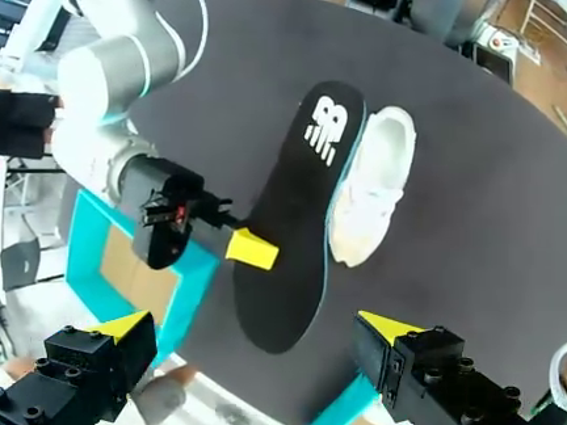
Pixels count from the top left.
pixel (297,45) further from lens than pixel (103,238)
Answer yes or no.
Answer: no
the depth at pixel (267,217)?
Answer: 241 millimeters
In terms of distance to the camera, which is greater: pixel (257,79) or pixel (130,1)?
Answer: pixel (257,79)
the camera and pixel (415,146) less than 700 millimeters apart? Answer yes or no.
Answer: yes
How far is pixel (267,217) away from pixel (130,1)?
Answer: 333 millimeters
